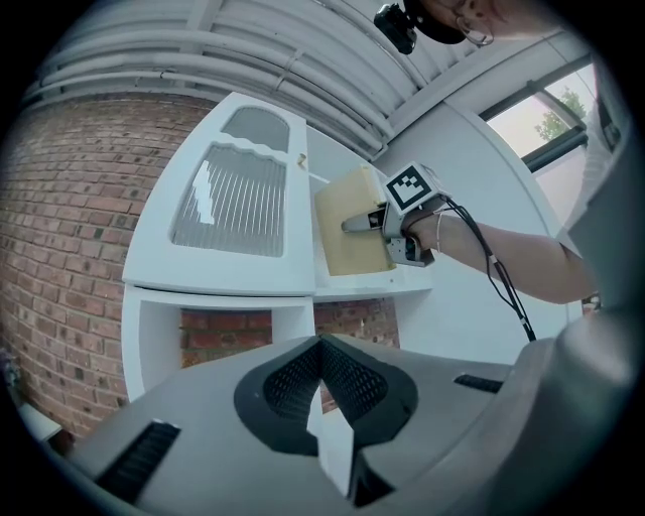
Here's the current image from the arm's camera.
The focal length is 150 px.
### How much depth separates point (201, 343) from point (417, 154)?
72.3 cm

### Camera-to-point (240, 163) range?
27.3 cm

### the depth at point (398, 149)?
123.5 cm

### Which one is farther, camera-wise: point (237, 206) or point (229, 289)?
Point (237, 206)

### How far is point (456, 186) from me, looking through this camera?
83.5 cm

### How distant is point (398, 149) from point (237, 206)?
166.6 cm

